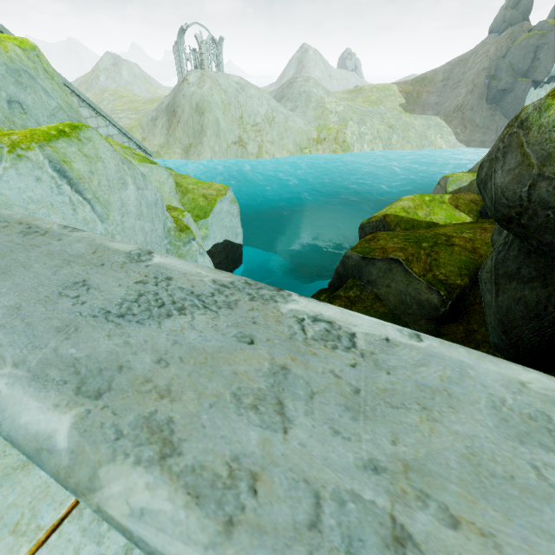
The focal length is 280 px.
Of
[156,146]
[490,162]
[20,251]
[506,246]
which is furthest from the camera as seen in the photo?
[156,146]

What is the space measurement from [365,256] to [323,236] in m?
24.0

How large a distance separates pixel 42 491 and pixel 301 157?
130ft

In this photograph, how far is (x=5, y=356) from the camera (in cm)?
75

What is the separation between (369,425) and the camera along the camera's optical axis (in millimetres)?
616

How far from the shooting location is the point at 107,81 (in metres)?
66.1

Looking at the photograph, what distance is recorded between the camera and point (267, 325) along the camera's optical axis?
2.78 ft

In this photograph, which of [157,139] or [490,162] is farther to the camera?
[157,139]

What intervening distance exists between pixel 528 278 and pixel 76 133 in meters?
7.72

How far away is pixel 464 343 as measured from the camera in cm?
647

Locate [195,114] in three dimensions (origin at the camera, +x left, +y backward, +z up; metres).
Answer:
(9.81, -33.22, 19.57)

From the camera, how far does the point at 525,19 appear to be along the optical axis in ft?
137

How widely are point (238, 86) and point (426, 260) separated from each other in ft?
120

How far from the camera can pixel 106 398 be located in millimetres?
656

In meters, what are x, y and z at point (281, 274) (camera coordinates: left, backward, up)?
(-0.28, -19.69, 0.22)

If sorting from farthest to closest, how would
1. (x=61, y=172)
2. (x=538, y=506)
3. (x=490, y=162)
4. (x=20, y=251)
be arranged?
(x=61, y=172) > (x=490, y=162) > (x=20, y=251) > (x=538, y=506)

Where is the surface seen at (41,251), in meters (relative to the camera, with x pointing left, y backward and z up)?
(1.02, -1.20, 0.11)

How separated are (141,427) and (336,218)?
113 feet

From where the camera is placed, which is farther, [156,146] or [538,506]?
[156,146]

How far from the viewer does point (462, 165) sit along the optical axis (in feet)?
132

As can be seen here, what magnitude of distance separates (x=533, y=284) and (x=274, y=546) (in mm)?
5694

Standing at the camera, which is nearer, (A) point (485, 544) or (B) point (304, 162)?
(A) point (485, 544)

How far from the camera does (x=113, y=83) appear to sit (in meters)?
65.9
